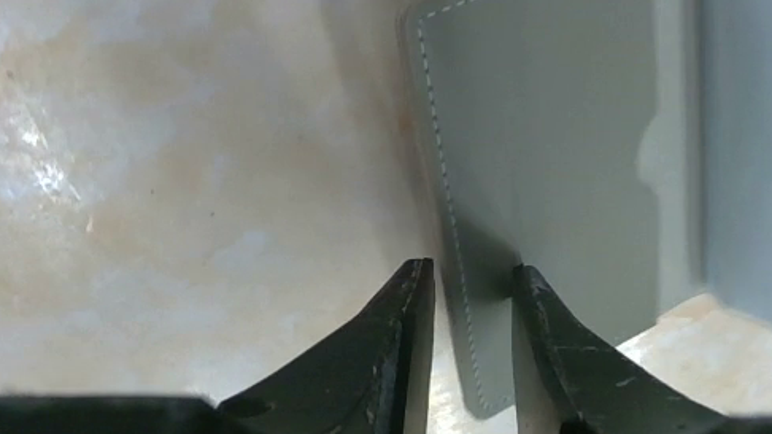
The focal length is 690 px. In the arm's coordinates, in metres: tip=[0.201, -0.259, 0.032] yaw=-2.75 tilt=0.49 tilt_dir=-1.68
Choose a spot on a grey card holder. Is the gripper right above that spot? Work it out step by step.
Grey card holder: pixel (575, 158)
Going straight down, the gripper lands at: (465, 280)
Offset right in the picture ≈ 0.027 m
Offset up in the picture ≈ 0.023 m
Picture right, in the arm's axes = (cos(yaw), sin(yaw)) = (cos(-2.75), sin(-2.75)) = (-0.924, -0.382)
Picture up, in the arm's axes = (-sin(yaw), cos(yaw)) = (0.382, -0.924)
Move = offset right × picture right + offset up × picture up = 0.027 × (-0.924, -0.382) + 0.023 × (0.382, -0.924) = (-0.016, -0.032) m
New position = tip + move = (0.201, -0.259) + (-0.016, -0.032) = (0.185, -0.291) m
Distance to move = √((-0.016)² + (-0.032)²) = 0.036 m
Lined up (within 0.02 m)? 0.036 ≥ 0.02, so no
